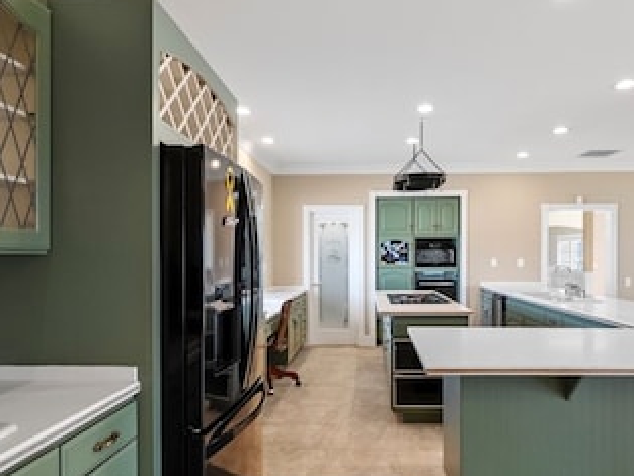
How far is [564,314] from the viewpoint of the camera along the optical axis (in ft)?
12.9

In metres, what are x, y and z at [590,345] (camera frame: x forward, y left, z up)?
(2.48, -1.33, -0.52)

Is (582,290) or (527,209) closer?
(582,290)

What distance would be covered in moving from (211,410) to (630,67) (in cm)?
340

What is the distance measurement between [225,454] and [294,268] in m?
5.53

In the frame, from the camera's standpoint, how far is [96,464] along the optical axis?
5.35 feet

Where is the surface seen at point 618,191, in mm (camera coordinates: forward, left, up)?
(7207, -4249, 643)

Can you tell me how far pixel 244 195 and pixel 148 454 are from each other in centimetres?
107

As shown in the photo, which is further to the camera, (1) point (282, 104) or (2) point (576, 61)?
(1) point (282, 104)

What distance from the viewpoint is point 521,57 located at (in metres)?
3.33

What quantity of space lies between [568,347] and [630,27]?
5.90 feet

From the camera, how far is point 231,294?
2.21 m

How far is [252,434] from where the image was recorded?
8.19 ft

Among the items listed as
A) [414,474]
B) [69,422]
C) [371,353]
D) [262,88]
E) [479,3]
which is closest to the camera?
[69,422]

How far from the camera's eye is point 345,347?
7.43 m

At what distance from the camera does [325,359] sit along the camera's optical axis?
21.8 feet

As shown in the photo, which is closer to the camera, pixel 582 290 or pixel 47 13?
pixel 47 13

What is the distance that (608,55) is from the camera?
3258 mm

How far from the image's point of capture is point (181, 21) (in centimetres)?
290

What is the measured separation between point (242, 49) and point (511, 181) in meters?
5.17

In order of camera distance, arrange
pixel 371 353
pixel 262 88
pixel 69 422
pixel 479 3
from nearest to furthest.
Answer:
pixel 69 422
pixel 479 3
pixel 262 88
pixel 371 353

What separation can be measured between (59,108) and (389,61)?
214 centimetres

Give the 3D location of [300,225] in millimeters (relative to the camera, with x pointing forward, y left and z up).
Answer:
(7695, 195, 161)
